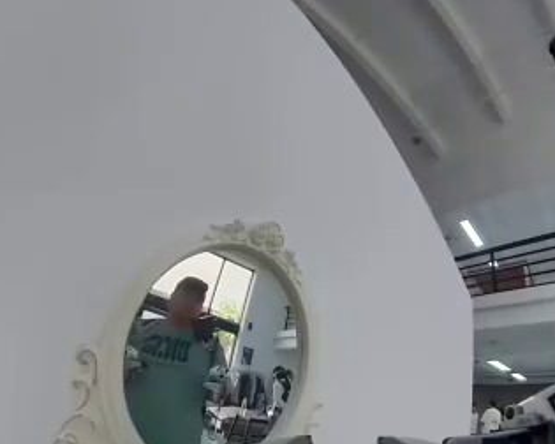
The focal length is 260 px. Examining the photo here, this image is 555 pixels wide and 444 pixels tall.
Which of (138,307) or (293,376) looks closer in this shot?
(138,307)

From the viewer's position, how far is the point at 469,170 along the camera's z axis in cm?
459.2

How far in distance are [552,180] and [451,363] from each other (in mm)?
5102

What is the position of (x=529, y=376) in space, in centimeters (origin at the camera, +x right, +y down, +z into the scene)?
(540.4, 299.2, 342.7)

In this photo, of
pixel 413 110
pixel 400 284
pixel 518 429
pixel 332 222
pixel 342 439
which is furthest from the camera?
pixel 413 110

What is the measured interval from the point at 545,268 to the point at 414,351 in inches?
142.03

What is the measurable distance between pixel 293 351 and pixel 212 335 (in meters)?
0.242

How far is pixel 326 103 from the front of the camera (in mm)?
1258

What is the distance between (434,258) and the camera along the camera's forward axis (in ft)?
4.567

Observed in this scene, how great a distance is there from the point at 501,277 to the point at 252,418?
4.090 meters

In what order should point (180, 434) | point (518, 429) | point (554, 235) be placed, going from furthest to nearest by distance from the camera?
point (554, 235), point (180, 434), point (518, 429)

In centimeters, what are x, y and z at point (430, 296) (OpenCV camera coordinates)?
(81.0, 36.6, 122.2)

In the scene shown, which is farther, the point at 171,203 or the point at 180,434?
the point at 171,203

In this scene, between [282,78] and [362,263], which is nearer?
[362,263]

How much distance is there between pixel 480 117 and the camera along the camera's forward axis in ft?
13.449

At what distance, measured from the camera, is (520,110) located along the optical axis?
140.28 inches

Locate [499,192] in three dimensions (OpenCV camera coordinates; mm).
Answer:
(4337, -895, 4383)

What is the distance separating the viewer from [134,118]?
0.723m

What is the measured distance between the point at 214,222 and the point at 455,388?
1.548m

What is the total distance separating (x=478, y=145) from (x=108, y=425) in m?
5.928

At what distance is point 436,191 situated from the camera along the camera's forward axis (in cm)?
523.0

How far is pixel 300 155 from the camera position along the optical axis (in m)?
1.002

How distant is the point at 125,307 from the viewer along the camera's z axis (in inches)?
20.84
